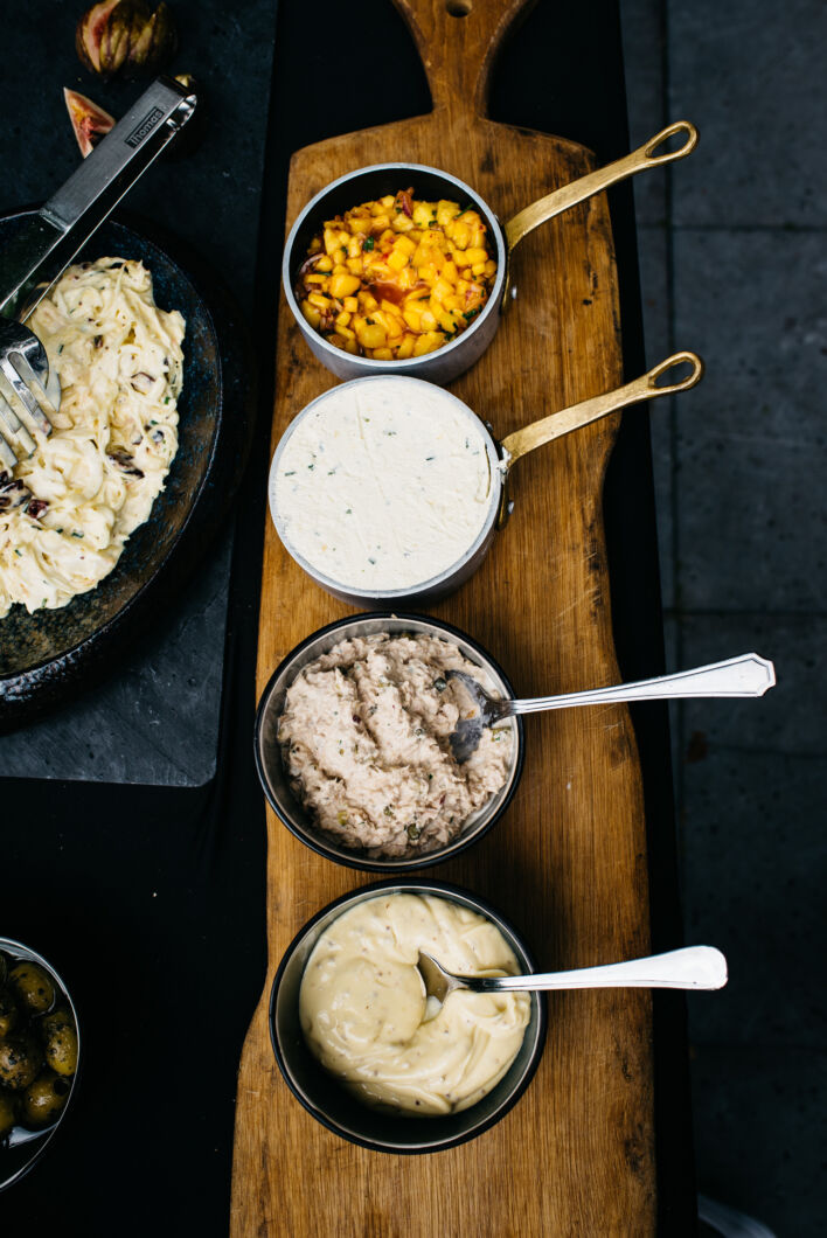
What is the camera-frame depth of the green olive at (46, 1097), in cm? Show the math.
Edges: (43, 1072), (43, 1128)
Actual size parallel to the image plane ≈ 2.6 cm
Size in pixels = 1128 - 1072 = 56 px
Focal length ≈ 1570 px
Depth = focal length · actual size / size in pixels = 1570 · 2.6 / 56 = 72.9 cm
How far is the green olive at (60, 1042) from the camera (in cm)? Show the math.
Edges: (59, 1007), (67, 1078)
Actual size parallel to the image plane ≈ 3.3 cm
Size in pixels = √((67 - 59)² + (1078 - 1007)²) = 71 px
Depth = focal length · actual size / size in pixels = 1570 · 3.3 / 71 = 73.0 cm
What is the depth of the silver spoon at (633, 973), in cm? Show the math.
Edges: (423, 977), (728, 969)
Actual size parallel to the image plane ≈ 12.9 cm
Size in pixels = √((728 - 423)² + (977 - 969)²) = 305 px
Depth = focal length · actual size / size in pixels = 1570 · 12.9 / 305 = 66.4 cm
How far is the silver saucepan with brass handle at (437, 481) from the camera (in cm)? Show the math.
Edges: (292, 421), (691, 388)
Actual size parallel to the image plane ≈ 18.6 cm
Size in pixels = √((691 - 292)² + (421 - 388)²) = 400 px
Depth = focal length · actual size / size in pixels = 1570 · 18.6 / 400 = 73.0 cm
